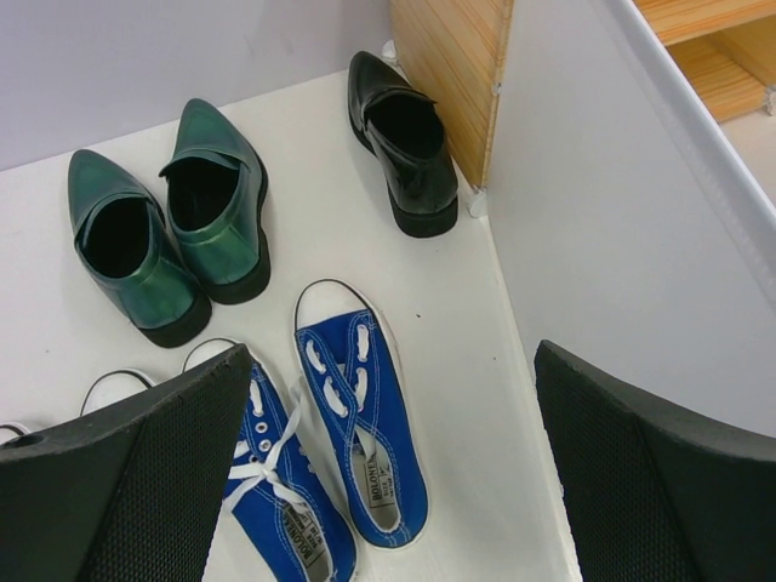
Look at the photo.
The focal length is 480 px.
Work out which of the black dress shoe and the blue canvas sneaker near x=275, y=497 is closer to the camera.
blue canvas sneaker
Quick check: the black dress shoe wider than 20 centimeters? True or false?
False
